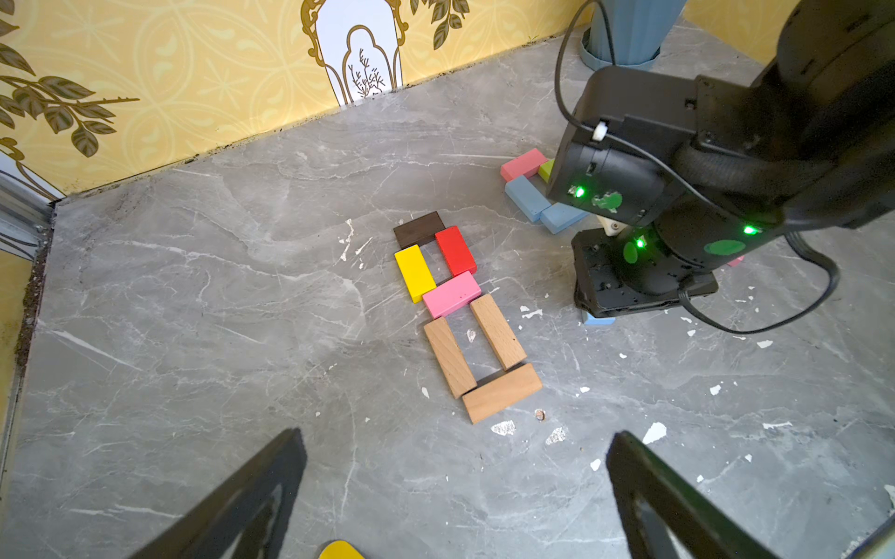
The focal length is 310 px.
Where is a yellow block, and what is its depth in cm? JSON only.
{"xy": [416, 273], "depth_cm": 35.7}
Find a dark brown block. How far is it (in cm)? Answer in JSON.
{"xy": [418, 229], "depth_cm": 38.6}
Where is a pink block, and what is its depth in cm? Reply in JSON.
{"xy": [450, 294], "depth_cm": 34.2}
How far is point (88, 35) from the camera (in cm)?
36.6
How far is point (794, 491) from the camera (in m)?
0.262
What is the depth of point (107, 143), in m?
0.446
